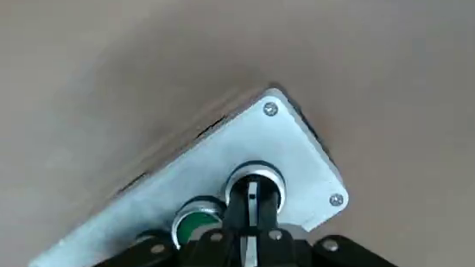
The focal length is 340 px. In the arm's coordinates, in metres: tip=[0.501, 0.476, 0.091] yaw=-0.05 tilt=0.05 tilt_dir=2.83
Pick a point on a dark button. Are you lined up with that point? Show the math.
Dark button: at (251, 182)
Going straight down, the gripper lands at: (268, 154)
Offset right in the picture ≈ -0.002 m
Offset up in the picture ≈ 0.010 m, after correcting for the viewing angle (in raw pixels, the point is below the landing spot)
Picture right, in the arm's axes = (cos(yaw), sin(yaw)) = (cos(-0.05), sin(-0.05)) = (0.999, -0.050)
Picture up, in the arm's axes = (-sin(yaw), cos(yaw)) = (0.050, 0.999)
Move = offset right × picture right + offset up × picture up = -0.002 × (0.999, -0.050) + 0.010 × (0.050, 0.999) = (-0.001, 0.010) m
Target = tip + move = (0.501, 0.476) + (-0.001, 0.010) = (0.500, 0.486) m
Distance to move = √((-0.001)² + 0.010²) = 0.010 m
Lined up (within 0.02 m)? 0.010 < 0.02, so yes
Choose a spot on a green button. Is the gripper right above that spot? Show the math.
Green button: at (198, 219)
Going straight down, the gripper lands at: (268, 154)
Offset right in the picture ≈ -0.028 m
Offset up in the picture ≈ -0.007 m
Picture right, in the arm's axes = (cos(yaw), sin(yaw)) = (cos(-0.05), sin(-0.05)) = (0.999, -0.050)
Picture up, in the arm's axes = (-sin(yaw), cos(yaw)) = (0.050, 0.999)
Move = offset right × picture right + offset up × picture up = -0.028 × (0.999, -0.050) + (-0.007) × (0.050, 0.999) = (-0.028, -0.006) m
Target = tip + move = (0.501, 0.476) + (-0.028, -0.006) = (0.473, 0.470) m
Distance to move = √((-0.028)² + (-0.006)²) = 0.029 m
Lined up (within 0.02 m)? 0.029 ≥ 0.02, so no
